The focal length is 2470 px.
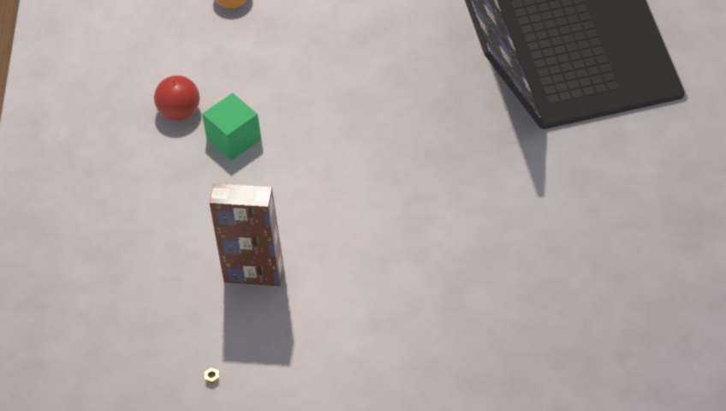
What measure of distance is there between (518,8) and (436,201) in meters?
0.401

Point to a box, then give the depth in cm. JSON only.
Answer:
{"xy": [246, 234], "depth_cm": 354.3}

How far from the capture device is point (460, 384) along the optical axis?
3.502 metres

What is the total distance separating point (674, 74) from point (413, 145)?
1.383ft

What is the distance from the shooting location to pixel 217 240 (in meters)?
3.563

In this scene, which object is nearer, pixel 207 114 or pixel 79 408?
pixel 79 408

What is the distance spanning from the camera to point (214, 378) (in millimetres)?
3524

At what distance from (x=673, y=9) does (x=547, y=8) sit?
7.88 inches

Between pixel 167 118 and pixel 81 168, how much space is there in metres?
0.154

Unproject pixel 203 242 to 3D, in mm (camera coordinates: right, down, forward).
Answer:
(-239, 56, 3693)

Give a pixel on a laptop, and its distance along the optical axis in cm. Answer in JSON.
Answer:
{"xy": [576, 56], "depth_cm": 386.0}

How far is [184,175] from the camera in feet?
12.396

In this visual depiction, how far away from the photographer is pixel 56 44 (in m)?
3.968

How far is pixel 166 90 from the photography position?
3.804 metres

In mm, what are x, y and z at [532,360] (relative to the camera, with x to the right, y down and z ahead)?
(242, 222, 3520)

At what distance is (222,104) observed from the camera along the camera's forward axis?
3.781 m

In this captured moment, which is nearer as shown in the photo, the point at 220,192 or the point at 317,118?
the point at 220,192

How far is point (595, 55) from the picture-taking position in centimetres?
385.9
